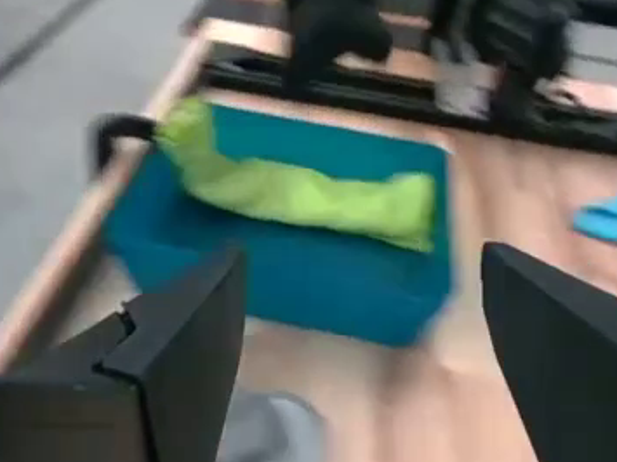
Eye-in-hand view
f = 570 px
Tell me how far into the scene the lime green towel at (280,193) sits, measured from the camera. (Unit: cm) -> 50.2 cm
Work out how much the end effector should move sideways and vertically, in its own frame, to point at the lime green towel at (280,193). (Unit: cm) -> Left 4.1 cm, then down 13.8 cm
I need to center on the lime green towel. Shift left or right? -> Left
